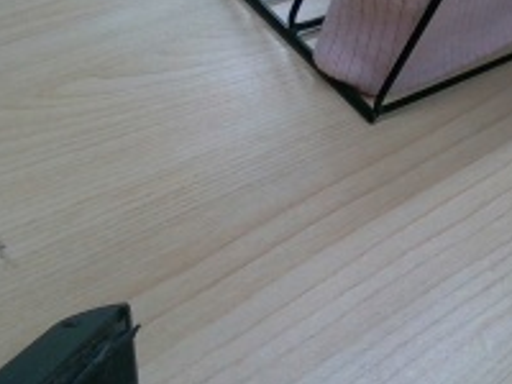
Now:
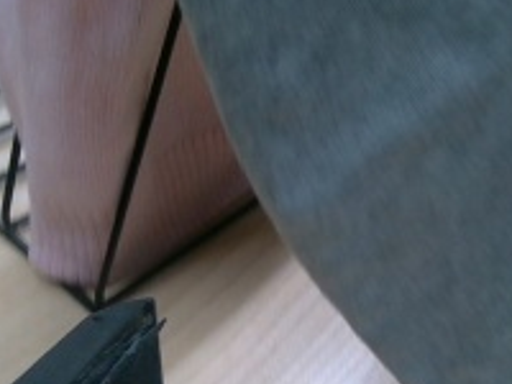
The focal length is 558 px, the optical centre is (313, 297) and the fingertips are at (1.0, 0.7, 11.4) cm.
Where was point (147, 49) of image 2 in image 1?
out of view
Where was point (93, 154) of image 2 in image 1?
out of view
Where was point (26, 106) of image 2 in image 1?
out of view
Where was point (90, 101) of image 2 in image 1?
out of view
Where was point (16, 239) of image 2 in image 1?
[298, 40]
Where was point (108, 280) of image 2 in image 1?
[392, 88]
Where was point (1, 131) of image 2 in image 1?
out of view
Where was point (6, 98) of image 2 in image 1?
out of view
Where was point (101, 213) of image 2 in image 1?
[411, 6]
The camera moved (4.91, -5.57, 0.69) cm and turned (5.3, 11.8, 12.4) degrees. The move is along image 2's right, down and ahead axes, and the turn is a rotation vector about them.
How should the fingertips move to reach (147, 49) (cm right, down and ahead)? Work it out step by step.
Same point in image 1: out of view, so can't triangulate
Estimated depth ≈ 16.3 cm
Right of the camera = (x − centre x) × depth ÷ focal length = (147 − 313) × 16.3 ÷ 558 = -4.8 cm
Down from the camera = (y − centre y) × depth ÷ focal length = (49 − 297) × 16.3 ÷ 558 = -7.2 cm
From the fingertips = (right, down, depth) − fingertips = (-4.8, -7.2, 16.3) − (1.0, 0.7, 11.4) = (-5.8, -7.9, 4.9) cm
Between the fingers? no
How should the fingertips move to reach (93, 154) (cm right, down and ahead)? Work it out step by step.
Same point in image 1: out of view, so can't triangulate
Estimated depth ≈ 18.1 cm
Right of the camera = (x − centre x) × depth ÷ focal length = (93 − 313) × 18.1 ÷ 558 = -7.1 cm
Down from the camera = (y − centre y) × depth ÷ focal length = (154 − 297) × 18.1 ÷ 558 = -4.6 cm
From the fingertips = (right, down, depth) − fingertips = (-7.1, -4.6, 18.1) − (1.0, 0.7, 11.4) = (-8.1, -5.3, 6.7) cm
Between the fingers? no
